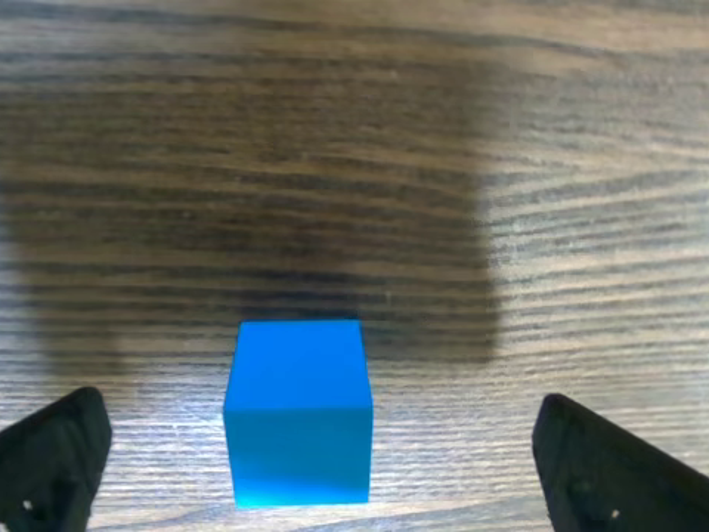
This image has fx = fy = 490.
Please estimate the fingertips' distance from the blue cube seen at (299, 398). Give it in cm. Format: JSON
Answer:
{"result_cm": 1.9}
